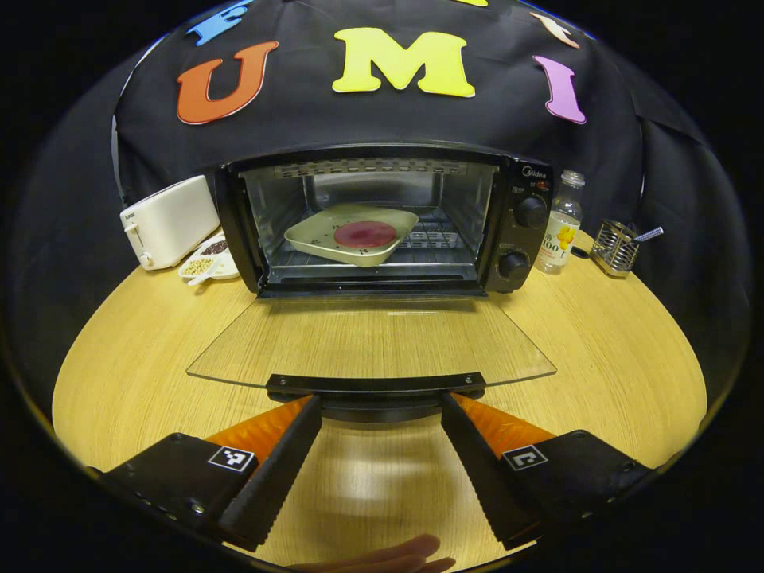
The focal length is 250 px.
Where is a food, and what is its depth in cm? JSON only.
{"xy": [364, 233], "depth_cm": 31.1}
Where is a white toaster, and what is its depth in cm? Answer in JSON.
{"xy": [173, 220], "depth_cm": 33.8}
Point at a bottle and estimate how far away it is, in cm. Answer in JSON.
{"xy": [565, 212], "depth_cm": 27.4}
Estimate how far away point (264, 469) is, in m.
0.062
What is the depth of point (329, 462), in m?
0.147
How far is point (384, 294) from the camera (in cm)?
28.6
